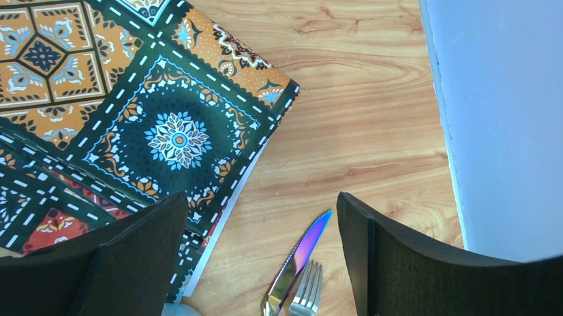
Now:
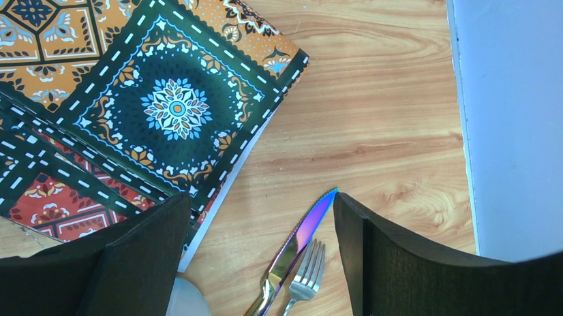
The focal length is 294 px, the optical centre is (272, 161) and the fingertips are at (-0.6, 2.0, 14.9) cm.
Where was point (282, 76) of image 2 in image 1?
[276, 105]
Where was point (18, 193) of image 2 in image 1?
[31, 229]
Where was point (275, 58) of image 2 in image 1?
[268, 89]
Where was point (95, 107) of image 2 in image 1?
[102, 142]
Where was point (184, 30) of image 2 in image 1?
[183, 68]
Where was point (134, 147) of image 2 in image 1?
[140, 178]
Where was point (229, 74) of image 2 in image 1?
[226, 105]
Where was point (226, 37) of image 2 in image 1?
[222, 72]
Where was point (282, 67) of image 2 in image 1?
[275, 97]
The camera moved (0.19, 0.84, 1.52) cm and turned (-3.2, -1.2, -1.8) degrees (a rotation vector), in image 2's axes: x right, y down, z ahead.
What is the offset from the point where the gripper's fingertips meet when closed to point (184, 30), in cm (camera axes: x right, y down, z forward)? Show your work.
In image 1: (183, 68)
Lens distortion: small
Corrected for the turn = (183, 68) rotated by (3.2, 1.2, 1.8) degrees = (191, 48)
Parallax in y = 48 − 30 = 18 px
Pixels from centre = 48 − 161 = -113 px
Depth = (focal length × move down − pixels from centre × move ahead) ÷ parallax = (294 × 0.84 − (-113) × 1.52) ÷ 18 = (246.96 − (-171.76)) ÷ 18 = 418.72 ÷ 18 = 23.3 cm
Right of the camera = (x − centre x) × depth ÷ focal length = (184 − 272) × 23.3 ÷ 294 = -7.0 cm
Down from the camera = (y − centre y) × depth ÷ focal length = (30 − 161) × 23.3 ÷ 294 = -10.4 cm
From the fingertips = (right, down, depth) − fingertips = (-7.0, -10.4, 23.3) − (-0.6, 2.0, 14.9) = (-6.4, -12.4, 8.4) cm
Is that point where the fingertips would close? no
